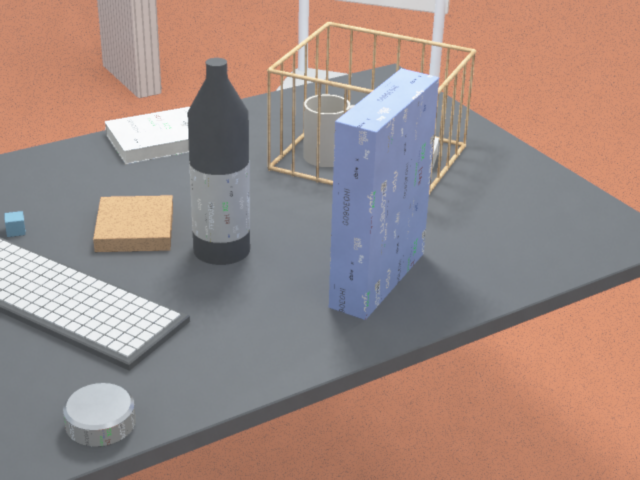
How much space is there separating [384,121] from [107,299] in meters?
0.47

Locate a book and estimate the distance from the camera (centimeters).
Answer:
(149, 135), 194.1 centimeters

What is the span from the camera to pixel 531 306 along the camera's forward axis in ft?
5.17

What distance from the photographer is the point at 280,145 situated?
1921mm

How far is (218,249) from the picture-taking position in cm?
162.9

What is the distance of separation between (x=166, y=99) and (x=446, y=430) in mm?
1955

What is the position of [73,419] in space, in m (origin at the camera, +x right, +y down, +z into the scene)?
(-0.294, 0.214, 1.294)

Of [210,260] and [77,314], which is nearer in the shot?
[77,314]

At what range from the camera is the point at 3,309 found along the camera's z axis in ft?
4.98

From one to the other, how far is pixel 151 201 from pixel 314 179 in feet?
0.95

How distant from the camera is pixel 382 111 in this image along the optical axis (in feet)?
4.68

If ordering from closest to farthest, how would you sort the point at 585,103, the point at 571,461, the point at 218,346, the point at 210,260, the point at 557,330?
the point at 218,346
the point at 210,260
the point at 571,461
the point at 557,330
the point at 585,103

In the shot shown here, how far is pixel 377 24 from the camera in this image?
4.67 m

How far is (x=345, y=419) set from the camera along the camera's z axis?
2537mm

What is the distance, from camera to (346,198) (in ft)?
4.75

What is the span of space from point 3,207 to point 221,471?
883 mm

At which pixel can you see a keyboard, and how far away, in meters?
(83,307), 1.515 meters

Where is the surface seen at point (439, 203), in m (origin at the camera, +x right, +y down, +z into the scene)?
(0.200, -0.061, 1.816)
